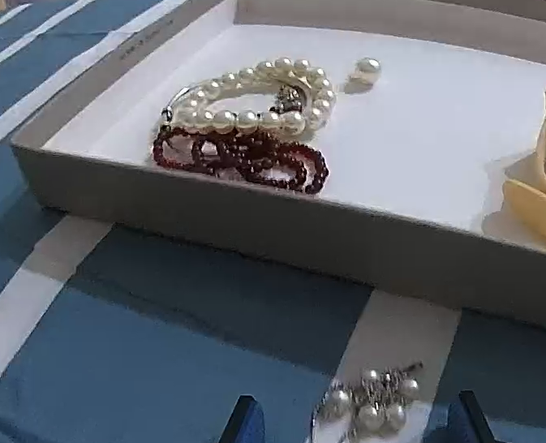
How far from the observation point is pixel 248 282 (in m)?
0.157

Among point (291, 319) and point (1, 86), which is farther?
point (1, 86)

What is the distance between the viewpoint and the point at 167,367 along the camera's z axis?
13.9 cm

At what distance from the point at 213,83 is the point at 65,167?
3.62 inches

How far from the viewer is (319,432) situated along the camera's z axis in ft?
0.388

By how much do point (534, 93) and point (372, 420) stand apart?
0.184 meters

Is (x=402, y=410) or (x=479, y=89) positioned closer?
(x=402, y=410)

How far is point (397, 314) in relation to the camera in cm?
14.0

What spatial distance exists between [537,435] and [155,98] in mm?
225

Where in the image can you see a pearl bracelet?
(255,97)

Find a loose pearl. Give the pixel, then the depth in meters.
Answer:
[363, 71], 0.239 meters

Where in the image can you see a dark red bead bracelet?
(239, 157)

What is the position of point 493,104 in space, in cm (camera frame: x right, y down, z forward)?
(10.0, -5.7, 21.3)

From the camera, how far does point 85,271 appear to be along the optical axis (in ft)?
0.564

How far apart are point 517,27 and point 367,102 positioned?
0.367ft

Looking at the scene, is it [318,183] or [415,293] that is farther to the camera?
[318,183]

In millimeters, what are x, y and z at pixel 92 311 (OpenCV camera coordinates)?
(-61, 28, 158)

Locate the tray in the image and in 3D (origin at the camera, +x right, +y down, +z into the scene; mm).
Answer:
(440, 256), at (43, 9, 124)

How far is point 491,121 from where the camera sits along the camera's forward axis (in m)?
0.203

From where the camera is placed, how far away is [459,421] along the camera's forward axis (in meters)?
0.099

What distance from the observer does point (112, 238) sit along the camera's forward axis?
182mm
